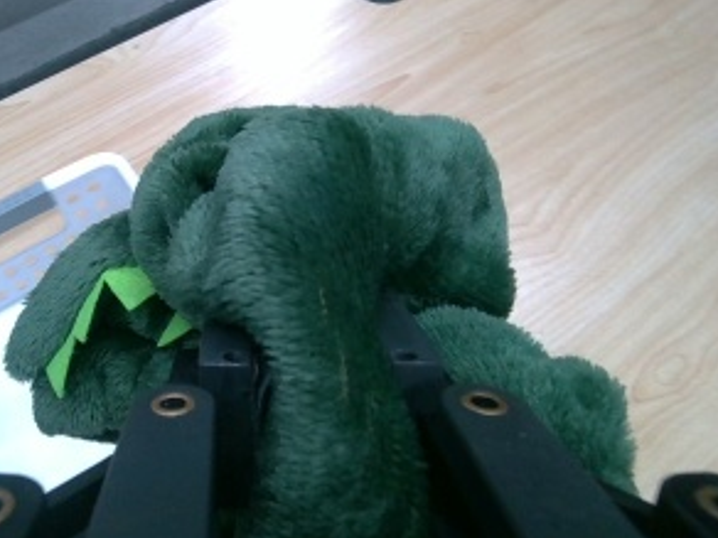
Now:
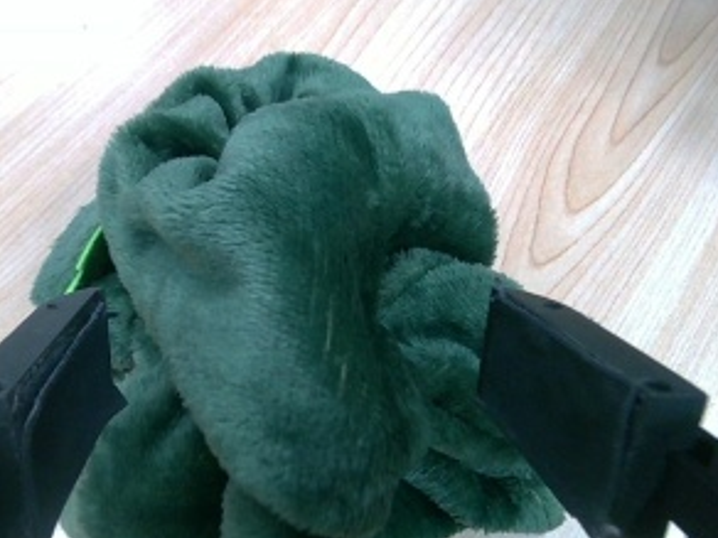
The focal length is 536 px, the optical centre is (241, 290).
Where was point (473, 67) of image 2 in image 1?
[710, 189]
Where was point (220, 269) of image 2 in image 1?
moved
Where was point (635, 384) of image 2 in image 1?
on the gripper
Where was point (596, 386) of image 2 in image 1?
on the gripper
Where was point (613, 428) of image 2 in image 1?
on the gripper
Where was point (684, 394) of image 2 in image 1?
on the gripper
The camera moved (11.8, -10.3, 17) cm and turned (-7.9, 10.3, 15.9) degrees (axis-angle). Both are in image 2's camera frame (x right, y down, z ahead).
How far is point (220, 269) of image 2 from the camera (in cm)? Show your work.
Match in image 1: it moved, so can't triangulate
Estimated depth ≈ 8.9 cm
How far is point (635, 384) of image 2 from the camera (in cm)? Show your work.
Match in image 1: it moves with the camera, so can't triangulate
Estimated depth ≈ 6.5 cm
